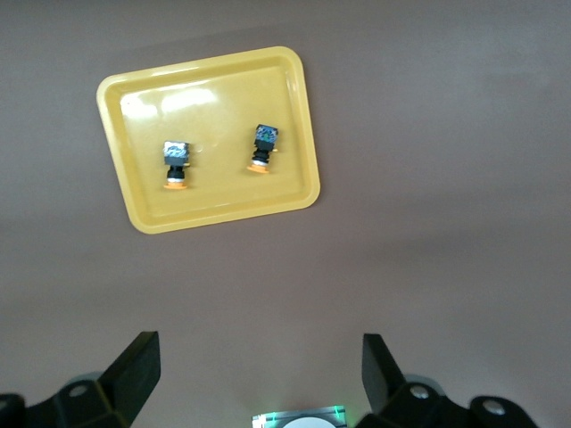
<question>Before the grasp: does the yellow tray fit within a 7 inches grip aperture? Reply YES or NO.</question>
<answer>NO.</answer>
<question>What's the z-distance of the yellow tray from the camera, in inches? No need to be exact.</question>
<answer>23 inches.</answer>
